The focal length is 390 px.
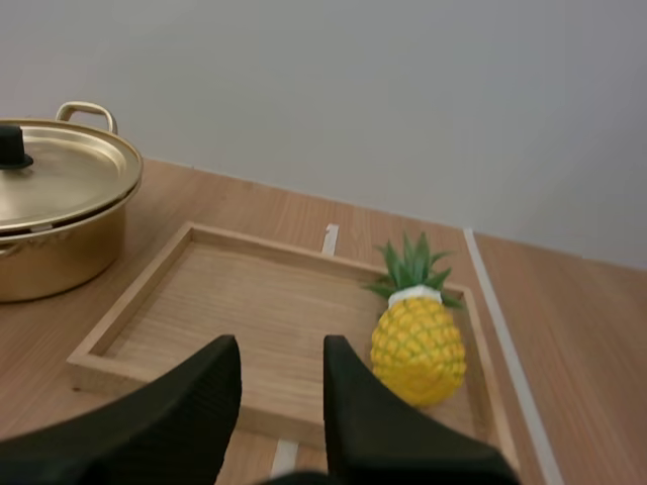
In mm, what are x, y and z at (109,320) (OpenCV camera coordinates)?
(-136, 47, 245)

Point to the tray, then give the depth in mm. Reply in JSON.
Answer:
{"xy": [253, 297], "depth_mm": 312}

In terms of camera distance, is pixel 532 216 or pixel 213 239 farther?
pixel 532 216

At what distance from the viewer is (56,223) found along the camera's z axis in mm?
240

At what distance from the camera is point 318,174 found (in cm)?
47.4

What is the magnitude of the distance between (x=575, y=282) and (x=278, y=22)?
0.428m

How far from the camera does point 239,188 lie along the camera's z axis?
1.528 feet

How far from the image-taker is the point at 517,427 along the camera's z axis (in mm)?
266

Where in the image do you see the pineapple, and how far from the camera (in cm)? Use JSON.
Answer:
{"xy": [419, 349], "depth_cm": 22.7}

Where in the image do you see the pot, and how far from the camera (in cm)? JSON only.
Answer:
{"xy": [56, 201], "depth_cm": 25.4}

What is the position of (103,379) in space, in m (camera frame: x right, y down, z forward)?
(-0.127, 0.076, 0.222)

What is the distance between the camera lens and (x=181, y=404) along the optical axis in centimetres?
7.5

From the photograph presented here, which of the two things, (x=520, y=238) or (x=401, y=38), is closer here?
(x=401, y=38)

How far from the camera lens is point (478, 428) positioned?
253 mm

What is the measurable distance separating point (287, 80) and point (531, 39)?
0.244m

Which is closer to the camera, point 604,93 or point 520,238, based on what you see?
point 604,93

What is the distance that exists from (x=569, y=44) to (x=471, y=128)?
113mm

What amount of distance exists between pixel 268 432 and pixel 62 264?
0.593 ft

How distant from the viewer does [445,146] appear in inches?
17.29

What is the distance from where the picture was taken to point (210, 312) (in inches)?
11.41
